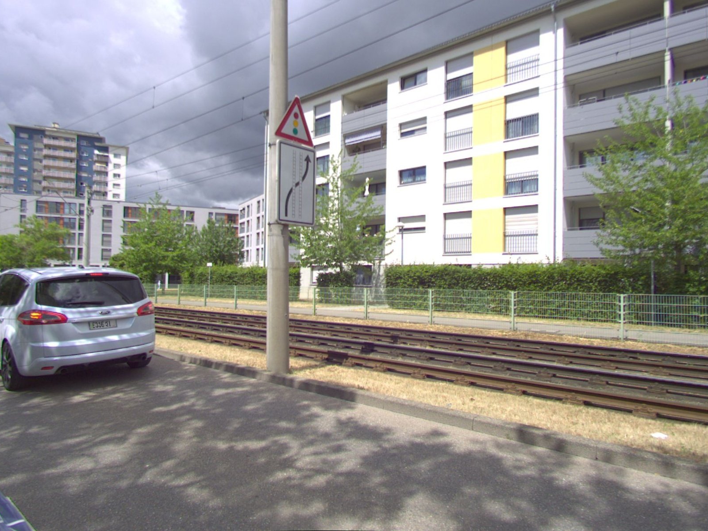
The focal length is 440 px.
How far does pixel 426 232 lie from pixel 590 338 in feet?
46.7

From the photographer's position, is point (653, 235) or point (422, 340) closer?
point (422, 340)

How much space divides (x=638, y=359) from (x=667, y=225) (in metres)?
7.94

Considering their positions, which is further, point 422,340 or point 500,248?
point 500,248

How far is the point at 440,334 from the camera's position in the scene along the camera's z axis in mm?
12005

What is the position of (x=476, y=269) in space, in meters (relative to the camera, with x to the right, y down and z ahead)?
(5.08, 0.16, 18.73)

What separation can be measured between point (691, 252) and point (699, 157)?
9.61 feet

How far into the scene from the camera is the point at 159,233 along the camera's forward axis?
3234 cm

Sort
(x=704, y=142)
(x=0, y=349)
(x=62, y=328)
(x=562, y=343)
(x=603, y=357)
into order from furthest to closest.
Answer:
(x=704, y=142)
(x=562, y=343)
(x=603, y=357)
(x=0, y=349)
(x=62, y=328)

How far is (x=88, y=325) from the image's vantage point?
18.2ft

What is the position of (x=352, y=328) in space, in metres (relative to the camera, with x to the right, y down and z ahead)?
(-0.05, 1.94, 13.88)

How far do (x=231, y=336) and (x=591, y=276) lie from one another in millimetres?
12305

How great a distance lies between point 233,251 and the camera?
42068 mm

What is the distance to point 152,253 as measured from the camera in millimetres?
30596

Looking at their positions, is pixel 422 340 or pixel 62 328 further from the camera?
pixel 422 340

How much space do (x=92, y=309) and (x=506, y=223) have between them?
2011 cm

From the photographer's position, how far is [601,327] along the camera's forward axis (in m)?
13.1

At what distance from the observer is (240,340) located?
11.7 m

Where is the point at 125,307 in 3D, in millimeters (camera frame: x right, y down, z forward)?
(-3176, 566, 5967)

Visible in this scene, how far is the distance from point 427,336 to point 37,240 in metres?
59.0

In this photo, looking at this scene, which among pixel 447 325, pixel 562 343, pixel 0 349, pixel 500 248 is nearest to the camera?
pixel 0 349

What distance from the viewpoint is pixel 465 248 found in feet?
77.6

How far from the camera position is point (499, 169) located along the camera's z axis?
2241cm
